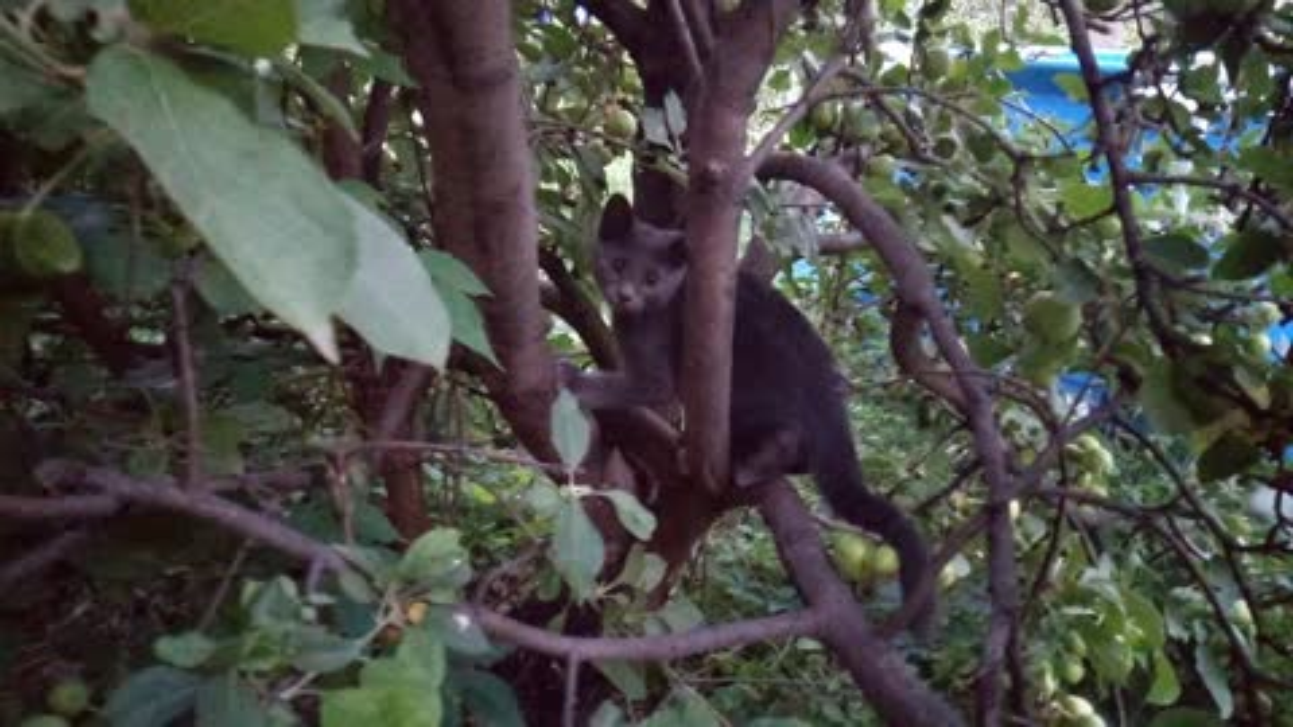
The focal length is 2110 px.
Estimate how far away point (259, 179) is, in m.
0.555
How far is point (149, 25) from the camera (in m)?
0.575
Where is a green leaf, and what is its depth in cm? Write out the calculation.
Position in the image: (235, 187)
Edges: (106, 52), (340, 302)
Span in the image = sqrt((340 - 106)**2 + (302 - 52)**2) = 342 px
Physical span ~ 9.0 cm
Depth = focal length * physical span / span in the image = 2110 * 9.0 / 342 = 55.5 cm
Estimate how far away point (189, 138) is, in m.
0.551
